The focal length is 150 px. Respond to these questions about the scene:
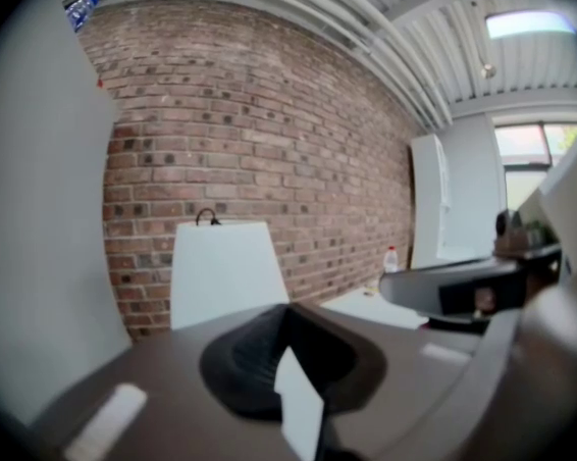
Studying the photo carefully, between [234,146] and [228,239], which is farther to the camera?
[234,146]

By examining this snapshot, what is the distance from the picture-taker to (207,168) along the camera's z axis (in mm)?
482

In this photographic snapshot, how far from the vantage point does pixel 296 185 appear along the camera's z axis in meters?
0.659

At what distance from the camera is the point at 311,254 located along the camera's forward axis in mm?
734

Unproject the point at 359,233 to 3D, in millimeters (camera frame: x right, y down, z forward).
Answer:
(437, 17, 902)

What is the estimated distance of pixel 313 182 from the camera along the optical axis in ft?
2.301

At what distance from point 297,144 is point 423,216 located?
4.542ft

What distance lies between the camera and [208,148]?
18.66 inches

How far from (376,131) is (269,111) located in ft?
2.878

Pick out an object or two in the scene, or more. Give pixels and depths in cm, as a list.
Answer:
- white shade (224,272): 17.3 cm

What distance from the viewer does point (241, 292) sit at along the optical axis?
0.593 ft

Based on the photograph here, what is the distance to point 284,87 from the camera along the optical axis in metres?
0.582

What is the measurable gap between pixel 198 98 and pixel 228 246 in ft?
2.093

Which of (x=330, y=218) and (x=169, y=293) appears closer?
(x=169, y=293)

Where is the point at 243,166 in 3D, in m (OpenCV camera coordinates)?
(-0.171, -0.242, 0.542)

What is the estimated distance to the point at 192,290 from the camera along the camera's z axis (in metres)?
0.164

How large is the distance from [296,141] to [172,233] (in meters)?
0.626
